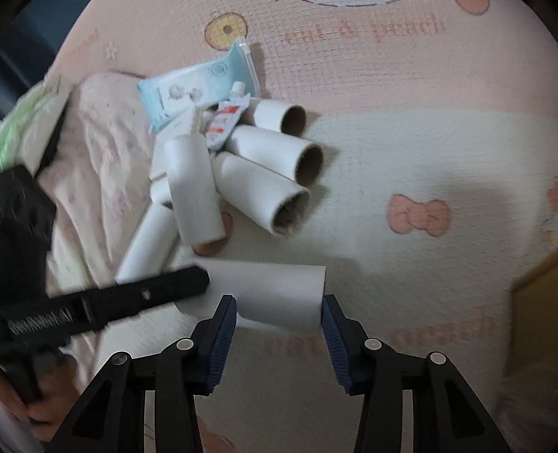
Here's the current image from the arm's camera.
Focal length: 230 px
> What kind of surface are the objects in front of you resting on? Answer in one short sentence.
They are resting on a pale, pinkish fabric-like surface printed with cartoon-style shapes.
> What distance separates the light blue packet at column 197, row 89 from the camera?
About 25.5 centimeters
> Report the depth value at the small red-and-white tube at column 227, row 123.
About 23.3 centimeters
> Camera distance of the point at column 215, row 315?
About 9.4 centimeters
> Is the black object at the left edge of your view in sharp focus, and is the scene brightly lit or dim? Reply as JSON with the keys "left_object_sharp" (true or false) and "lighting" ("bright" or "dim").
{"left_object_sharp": false, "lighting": "dim"}
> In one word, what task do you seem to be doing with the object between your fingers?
Grasping
